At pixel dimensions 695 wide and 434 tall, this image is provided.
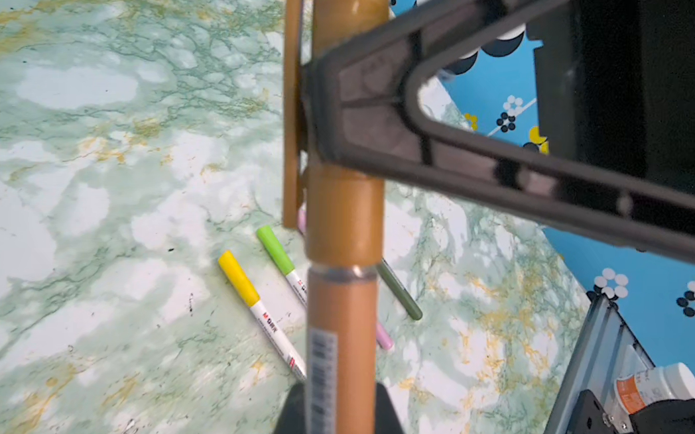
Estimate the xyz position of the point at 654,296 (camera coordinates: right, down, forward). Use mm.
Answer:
(454, 104, 697)

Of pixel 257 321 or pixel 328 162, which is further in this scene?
pixel 257 321

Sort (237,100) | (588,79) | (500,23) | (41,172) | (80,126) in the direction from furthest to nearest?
(237,100) > (80,126) > (41,172) > (588,79) > (500,23)

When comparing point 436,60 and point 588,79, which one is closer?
point 436,60

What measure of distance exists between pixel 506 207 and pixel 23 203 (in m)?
0.303

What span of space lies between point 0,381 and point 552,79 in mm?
284

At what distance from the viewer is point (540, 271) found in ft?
2.102

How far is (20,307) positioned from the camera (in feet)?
0.830

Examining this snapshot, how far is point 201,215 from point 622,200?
31.9 cm

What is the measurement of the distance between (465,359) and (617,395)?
27.3 centimetres

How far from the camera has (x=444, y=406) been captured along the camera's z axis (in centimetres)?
42.4

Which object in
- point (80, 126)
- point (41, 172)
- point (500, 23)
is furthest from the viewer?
point (80, 126)

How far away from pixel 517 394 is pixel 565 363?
119mm

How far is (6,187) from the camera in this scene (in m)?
0.270

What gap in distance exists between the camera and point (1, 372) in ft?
0.784

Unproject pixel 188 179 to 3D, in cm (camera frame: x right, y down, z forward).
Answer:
(-12.6, -3.0, 35.2)

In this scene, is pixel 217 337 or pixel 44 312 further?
pixel 217 337

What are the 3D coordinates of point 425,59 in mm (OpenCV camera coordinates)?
(11, -22, 63)

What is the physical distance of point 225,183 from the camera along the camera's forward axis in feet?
1.224

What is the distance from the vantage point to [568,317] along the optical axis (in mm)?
634

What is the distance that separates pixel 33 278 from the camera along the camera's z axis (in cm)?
26.2

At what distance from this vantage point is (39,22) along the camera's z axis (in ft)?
1.060
